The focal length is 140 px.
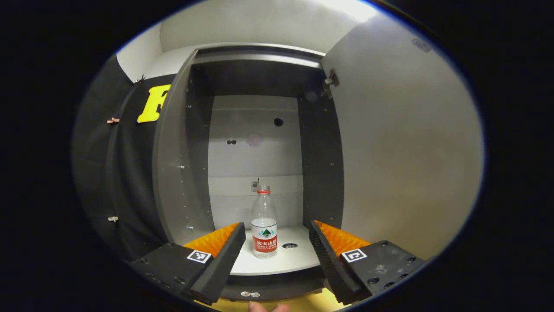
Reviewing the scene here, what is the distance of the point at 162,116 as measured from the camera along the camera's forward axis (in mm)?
176

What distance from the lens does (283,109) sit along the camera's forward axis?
0.552m

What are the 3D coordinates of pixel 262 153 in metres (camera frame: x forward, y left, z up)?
(0.506, 0.049, 0.017)

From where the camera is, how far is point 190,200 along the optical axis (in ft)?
0.924

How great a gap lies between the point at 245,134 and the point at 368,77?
17.35 inches

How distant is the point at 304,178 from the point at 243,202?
0.810 feet

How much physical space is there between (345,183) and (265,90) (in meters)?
0.464

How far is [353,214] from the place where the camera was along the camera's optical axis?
221 mm

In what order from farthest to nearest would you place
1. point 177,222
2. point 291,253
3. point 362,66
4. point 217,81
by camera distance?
point 217,81 > point 291,253 > point 177,222 > point 362,66

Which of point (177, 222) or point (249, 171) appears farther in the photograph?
point (249, 171)

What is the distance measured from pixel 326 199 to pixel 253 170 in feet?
0.892

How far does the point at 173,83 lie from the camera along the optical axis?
18.5 cm

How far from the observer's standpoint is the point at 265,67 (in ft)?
0.998

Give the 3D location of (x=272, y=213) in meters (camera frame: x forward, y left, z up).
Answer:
(0.299, 0.008, -0.147)

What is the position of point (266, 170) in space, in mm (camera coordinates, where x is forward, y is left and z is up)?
(500, 34, -53)

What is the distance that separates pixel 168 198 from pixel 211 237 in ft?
0.540

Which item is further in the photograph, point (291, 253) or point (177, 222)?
point (291, 253)

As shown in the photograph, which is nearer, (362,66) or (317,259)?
(362,66)

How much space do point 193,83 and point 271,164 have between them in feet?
1.315

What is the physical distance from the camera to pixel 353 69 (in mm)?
191

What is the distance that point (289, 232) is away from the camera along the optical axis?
1.428 ft

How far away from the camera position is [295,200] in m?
0.505

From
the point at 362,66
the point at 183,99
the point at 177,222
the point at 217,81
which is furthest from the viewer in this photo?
the point at 217,81
